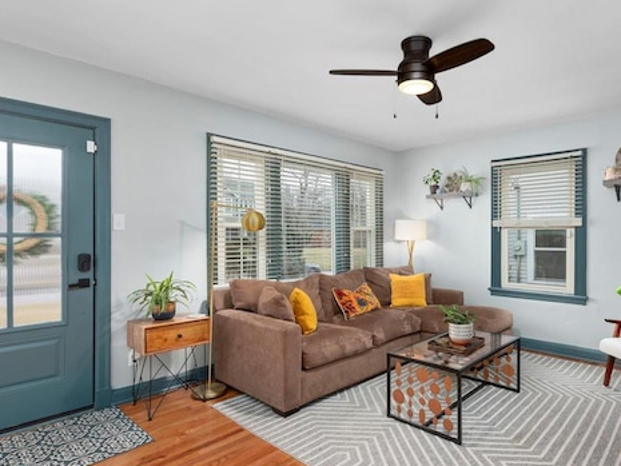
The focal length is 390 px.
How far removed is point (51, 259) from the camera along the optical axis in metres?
2.96

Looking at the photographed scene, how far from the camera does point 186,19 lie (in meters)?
2.41

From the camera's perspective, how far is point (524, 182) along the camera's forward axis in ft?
14.1

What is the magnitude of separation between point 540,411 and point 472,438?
72 centimetres

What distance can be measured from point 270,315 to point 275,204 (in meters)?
1.41

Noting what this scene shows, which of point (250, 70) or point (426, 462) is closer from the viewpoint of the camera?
point (426, 462)

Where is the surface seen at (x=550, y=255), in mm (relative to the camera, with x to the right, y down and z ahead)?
(2755, 260, 4111)

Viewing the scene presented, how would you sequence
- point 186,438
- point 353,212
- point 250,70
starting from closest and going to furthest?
point 186,438 < point 250,70 < point 353,212

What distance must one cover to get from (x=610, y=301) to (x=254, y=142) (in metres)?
4.01

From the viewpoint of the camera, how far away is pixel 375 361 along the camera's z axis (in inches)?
133

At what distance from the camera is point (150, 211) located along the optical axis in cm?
336

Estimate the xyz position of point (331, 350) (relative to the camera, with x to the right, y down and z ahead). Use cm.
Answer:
(18, 92, 297)

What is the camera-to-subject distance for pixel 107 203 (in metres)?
3.14

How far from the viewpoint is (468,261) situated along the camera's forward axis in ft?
15.7

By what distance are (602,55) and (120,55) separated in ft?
11.0

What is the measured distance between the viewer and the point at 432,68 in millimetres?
2345

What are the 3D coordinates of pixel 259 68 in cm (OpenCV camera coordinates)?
(-36, -123, 301)

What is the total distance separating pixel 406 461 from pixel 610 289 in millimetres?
3084

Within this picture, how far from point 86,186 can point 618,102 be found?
15.2 feet

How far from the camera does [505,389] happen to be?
3.02 meters

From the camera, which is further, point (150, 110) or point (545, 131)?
point (545, 131)

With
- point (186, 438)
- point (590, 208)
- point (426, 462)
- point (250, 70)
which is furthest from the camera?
point (590, 208)

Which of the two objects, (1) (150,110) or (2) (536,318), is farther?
(2) (536,318)
